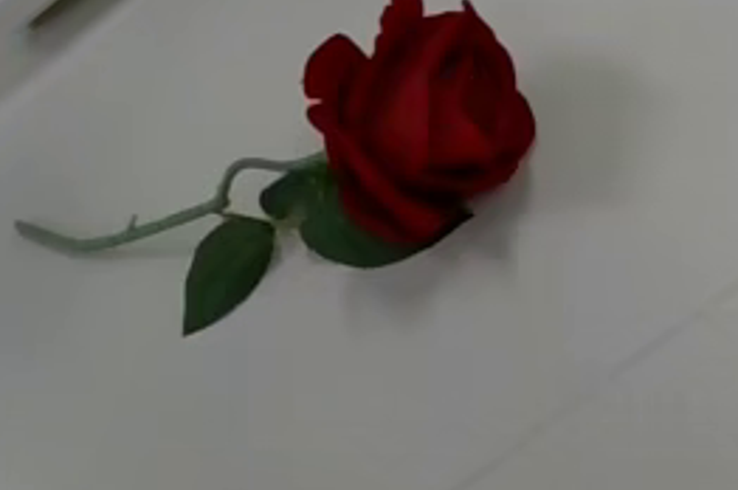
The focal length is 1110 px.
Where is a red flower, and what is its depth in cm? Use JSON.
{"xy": [404, 142], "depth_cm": 37.4}
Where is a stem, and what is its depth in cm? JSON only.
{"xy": [218, 204], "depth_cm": 47.6}
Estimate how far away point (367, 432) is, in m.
0.39
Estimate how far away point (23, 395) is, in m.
0.50
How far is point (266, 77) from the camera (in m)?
0.53
